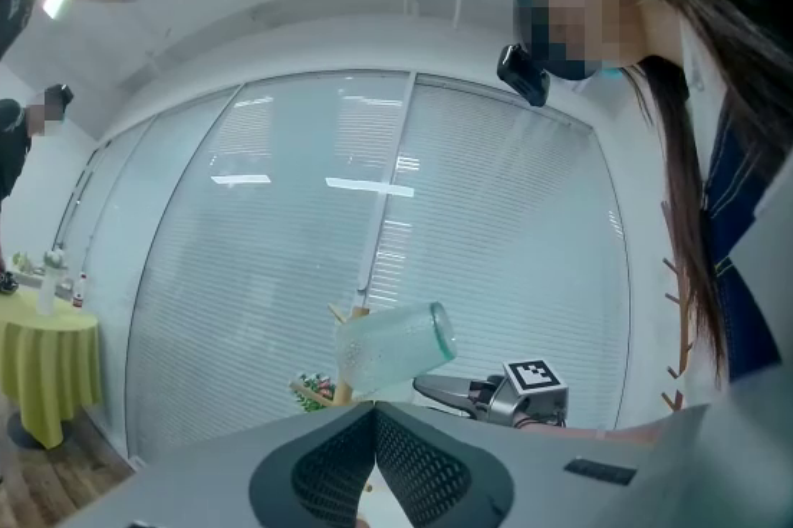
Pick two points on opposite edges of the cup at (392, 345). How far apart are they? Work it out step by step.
Actual size ≈ 6.6 cm
Edge pixels: (381, 311), (404, 380)
Apparent size = √((404 - 381)² + (380 - 311)²) = 73 px
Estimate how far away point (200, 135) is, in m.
0.88
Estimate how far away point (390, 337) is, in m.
0.18
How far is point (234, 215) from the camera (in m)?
0.75
